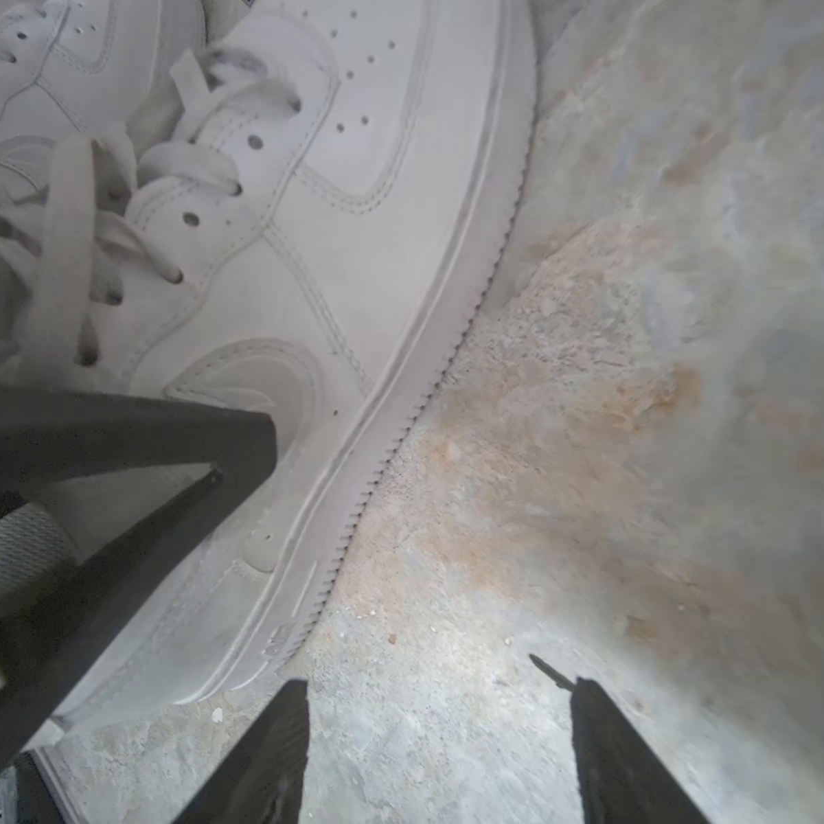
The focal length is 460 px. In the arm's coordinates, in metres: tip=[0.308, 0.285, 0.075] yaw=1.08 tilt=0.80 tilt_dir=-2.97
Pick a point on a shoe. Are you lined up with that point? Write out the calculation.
Shoe: at (342, 236)
Going straight down, the gripper lands at: (542, 635)
Offset right in the image: about -0.043 m
Offset up in the image: about 0.113 m
Image right, in the arm's axes = (cos(yaw), sin(yaw)) = (cos(1.08), sin(1.08)) = (0.471, 0.882)
Image up, in the arm's axes = (-sin(yaw), cos(yaw)) = (-0.882, 0.471)
Move = offset right * image right + offset up * image up = -0.043 * (0.471, 0.882) + 0.113 * (-0.882, 0.471) = (-0.120, 0.015) m
Goal = tip + move = (0.308, 0.285) + (-0.120, 0.015) = (0.188, 0.300) m
Distance to move = sqrt((-0.120)^2 + 0.015^2) = 0.121 m
Lined up (within 0.02 m)? 0.121 >= 0.02, so no
